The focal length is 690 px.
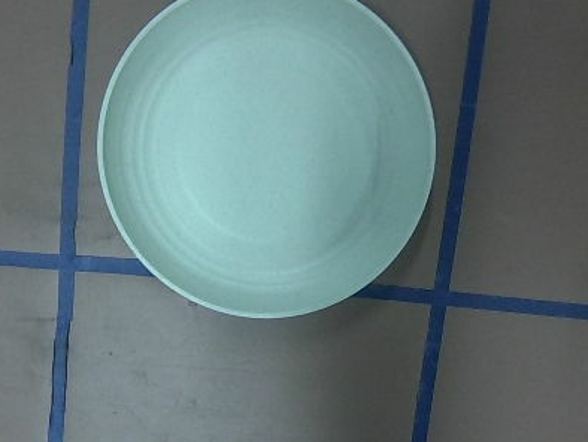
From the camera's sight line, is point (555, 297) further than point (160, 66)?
Yes

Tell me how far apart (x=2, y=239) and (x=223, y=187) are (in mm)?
146

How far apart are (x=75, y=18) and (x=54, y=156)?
84 millimetres

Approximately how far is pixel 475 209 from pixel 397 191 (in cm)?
5.5

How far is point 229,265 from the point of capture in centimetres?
43.7

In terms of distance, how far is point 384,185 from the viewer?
0.436 m

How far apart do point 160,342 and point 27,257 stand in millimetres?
101

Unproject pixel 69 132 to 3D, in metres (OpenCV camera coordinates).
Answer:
(-0.140, -0.055, 0.433)

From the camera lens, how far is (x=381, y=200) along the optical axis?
43.6 centimetres

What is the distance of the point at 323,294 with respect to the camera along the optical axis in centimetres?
42.6

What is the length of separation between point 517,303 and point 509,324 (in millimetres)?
15

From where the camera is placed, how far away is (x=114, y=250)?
0.440 m

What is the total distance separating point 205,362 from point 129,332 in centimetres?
5.4

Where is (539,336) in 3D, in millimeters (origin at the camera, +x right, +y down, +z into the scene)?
(161, 76, 455)

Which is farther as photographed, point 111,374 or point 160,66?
point 111,374

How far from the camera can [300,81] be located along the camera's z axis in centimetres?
43.1

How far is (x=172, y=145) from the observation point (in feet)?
1.415

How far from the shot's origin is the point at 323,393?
1.487 ft

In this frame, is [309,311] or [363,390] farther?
[363,390]

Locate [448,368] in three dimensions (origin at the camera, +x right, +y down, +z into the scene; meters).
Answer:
(0.102, 0.098, 0.455)

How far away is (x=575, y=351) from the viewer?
456 millimetres
